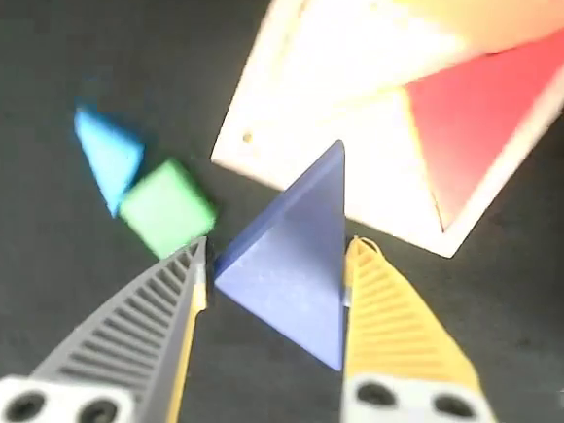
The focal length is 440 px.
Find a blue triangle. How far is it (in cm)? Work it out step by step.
Location: (113, 151)
Opposite edges: (90, 164), (140, 143)
Apparent size = sqrt((140 - 90)**2 + (164 - 143)**2) = 54 px
Physical size ~ 2.6 cm
Distance from the camera = focal length * physical size / apparent size = 440 * 2.6 / 54 = 21.2 cm
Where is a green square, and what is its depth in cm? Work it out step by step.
Location: (165, 208)
Opposite edges: (138, 235), (197, 188)
Apparent size = sqrt((197 - 138)**2 + (235 - 188)**2) = 75 px
Physical size ~ 3.8 cm
Distance from the camera = focal length * physical size / apparent size = 440 * 3.8 / 75 = 22.3 cm
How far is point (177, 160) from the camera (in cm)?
20.9
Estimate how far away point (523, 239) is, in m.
0.202
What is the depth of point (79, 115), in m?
0.206
